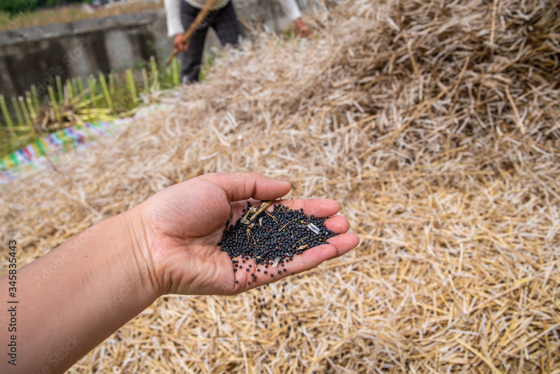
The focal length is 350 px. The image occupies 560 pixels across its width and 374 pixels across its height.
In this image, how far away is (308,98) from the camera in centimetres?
353

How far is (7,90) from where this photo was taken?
6.11 m

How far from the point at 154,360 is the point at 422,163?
102 inches

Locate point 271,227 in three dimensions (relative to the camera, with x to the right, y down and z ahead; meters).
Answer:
(-0.05, 0.24, 2.11)

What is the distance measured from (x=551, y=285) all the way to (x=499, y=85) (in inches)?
66.1

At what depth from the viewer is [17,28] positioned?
644 cm

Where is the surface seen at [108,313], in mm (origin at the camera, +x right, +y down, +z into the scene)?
(-781, 575, 1599)

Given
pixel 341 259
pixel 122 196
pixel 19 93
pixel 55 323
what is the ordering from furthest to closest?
pixel 19 93 > pixel 122 196 > pixel 341 259 > pixel 55 323

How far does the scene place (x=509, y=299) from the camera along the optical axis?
2.27m

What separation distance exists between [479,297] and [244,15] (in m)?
7.56

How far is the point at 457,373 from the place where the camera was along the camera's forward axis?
211 cm

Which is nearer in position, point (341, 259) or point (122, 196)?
point (341, 259)

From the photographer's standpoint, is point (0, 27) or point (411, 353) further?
point (0, 27)

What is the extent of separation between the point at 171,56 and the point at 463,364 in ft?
17.3

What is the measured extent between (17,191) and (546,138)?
545 cm

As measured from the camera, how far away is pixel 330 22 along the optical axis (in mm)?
4078

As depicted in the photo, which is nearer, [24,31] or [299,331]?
[299,331]

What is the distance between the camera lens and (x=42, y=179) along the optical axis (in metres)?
4.10

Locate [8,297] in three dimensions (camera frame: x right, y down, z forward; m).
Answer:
(-1.11, 0.45, 1.43)

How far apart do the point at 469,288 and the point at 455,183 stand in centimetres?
93

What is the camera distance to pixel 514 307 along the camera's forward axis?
7.38 ft

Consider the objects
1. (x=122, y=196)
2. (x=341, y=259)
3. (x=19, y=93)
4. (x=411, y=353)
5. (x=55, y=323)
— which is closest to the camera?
(x=55, y=323)

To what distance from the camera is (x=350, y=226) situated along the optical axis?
2768 millimetres
